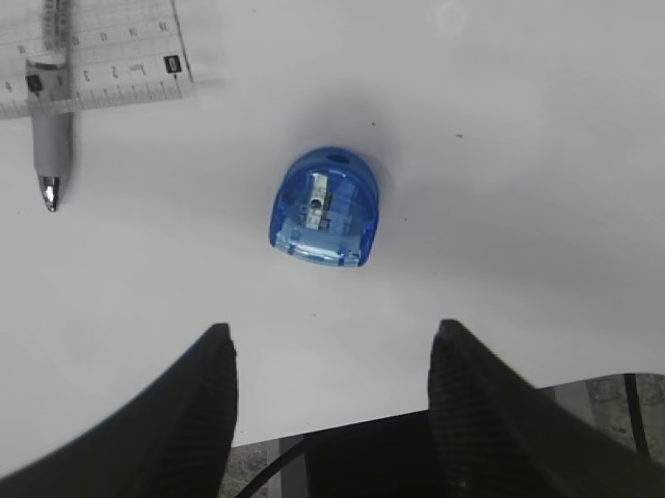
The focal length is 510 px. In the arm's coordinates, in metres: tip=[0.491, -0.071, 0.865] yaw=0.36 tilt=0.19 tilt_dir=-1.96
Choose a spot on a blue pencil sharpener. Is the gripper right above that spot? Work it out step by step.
Blue pencil sharpener: pixel (324, 222)
Spot straight below the gripper: (348, 218)
Offset right in the image ≈ -0.007 m
Offset up in the image ≈ -0.003 m
Image right, in the arm's axes = (cos(yaw), sin(yaw)) = (cos(0.36), sin(0.36)) = (0.936, 0.352)
Image up, in the arm's axes = (-sin(yaw), cos(yaw)) = (-0.352, 0.936)
Move = offset right · image right + offset up · image up = -0.007 · (0.936, 0.352) + (-0.003) · (-0.352, 0.936) = (-0.005, -0.005) m
New position = tip + move = (0.491, -0.071) + (-0.005, -0.005) = (0.486, -0.076) m
Length of the move = √((-0.005)² + (-0.005)²) = 0.007 m
Lined up (within 0.02 m)? 0.007 < 0.02, so yes
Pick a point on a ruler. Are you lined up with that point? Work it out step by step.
Ruler: pixel (126, 46)
Spot straight below the gripper: (348, 218)
Offset right in the image ≈ -0.069 m
Offset up in the image ≈ 0.050 m
Image right, in the arm's axes = (cos(yaw), sin(yaw)) = (cos(0.36), sin(0.36)) = (0.936, 0.352)
Image up, in the arm's axes = (-sin(yaw), cos(yaw)) = (-0.352, 0.936)
Move = offset right · image right + offset up · image up = -0.069 · (0.936, 0.352) + 0.050 · (-0.352, 0.936) = (-0.082, 0.023) m
New position = tip + move = (0.491, -0.071) + (-0.082, 0.023) = (0.409, -0.048) m
Length of the move = √((-0.082)² + 0.023²) = 0.085 m
Lined up (within 0.02 m)? 0.085 ≥ 0.02, so no
